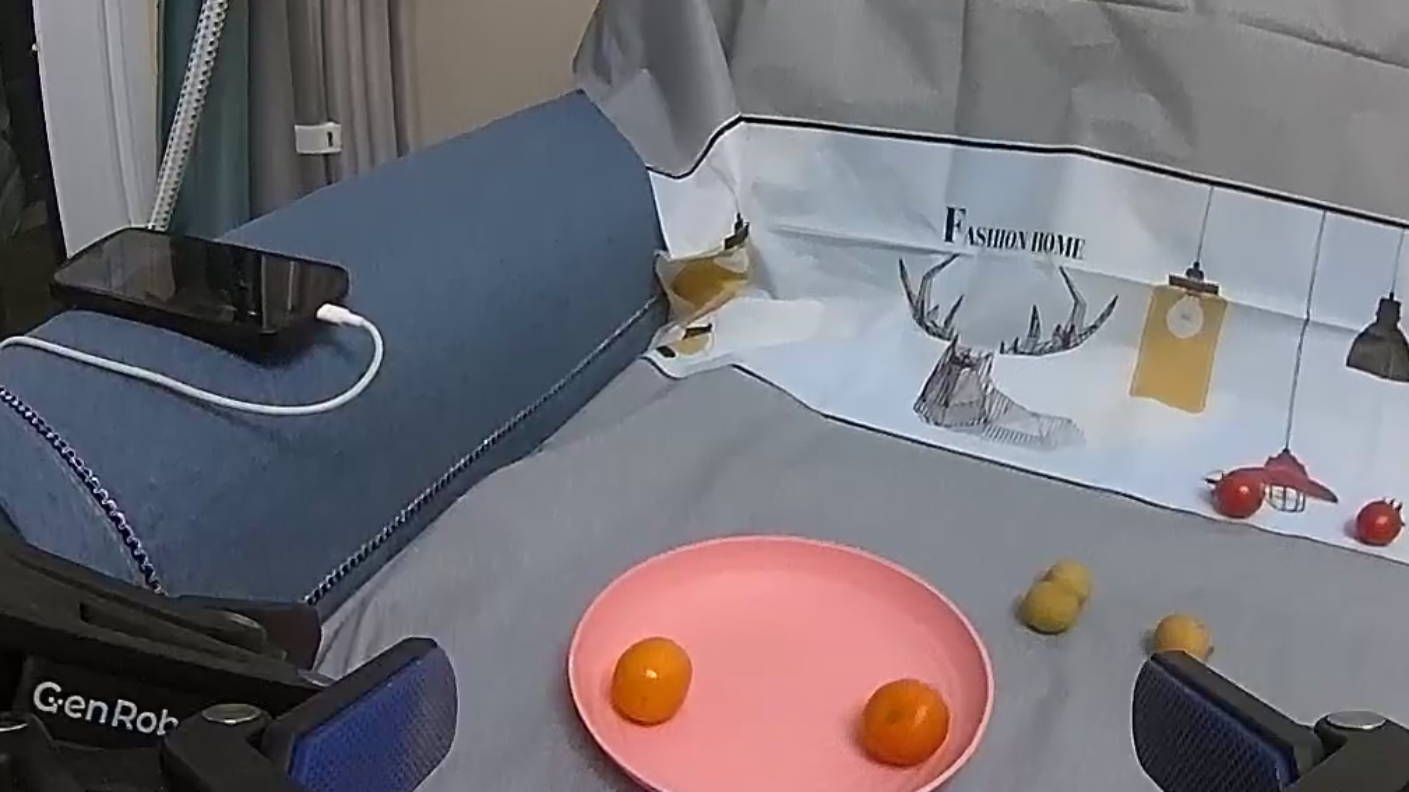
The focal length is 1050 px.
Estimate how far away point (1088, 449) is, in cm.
72.0
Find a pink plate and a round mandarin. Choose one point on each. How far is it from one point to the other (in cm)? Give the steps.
Pink plate: at (793, 629), depth: about 53.1 cm
Round mandarin: at (654, 666), depth: about 46.2 cm
Difference across the image: about 6.3 cm
Depth difference = 53.1 - 46.2 = 6.9 cm
Distance = sqrt(difference across the image^2 + depth difference^2) = sqrt(6.3^2 + 6.9^2) = 9.3 cm
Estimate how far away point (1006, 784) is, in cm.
45.2
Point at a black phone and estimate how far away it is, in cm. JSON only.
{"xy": [250, 301], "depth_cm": 45.6}
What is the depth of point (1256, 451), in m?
0.720
